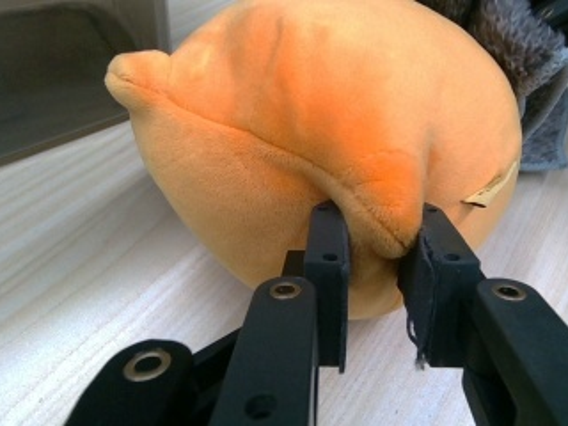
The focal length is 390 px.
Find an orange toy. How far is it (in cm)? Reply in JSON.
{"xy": [320, 116], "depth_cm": 11.5}
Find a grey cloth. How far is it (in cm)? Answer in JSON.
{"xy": [535, 61], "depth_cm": 16.3}
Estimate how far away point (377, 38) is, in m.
0.116
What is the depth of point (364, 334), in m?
0.165
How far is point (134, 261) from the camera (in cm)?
16.5
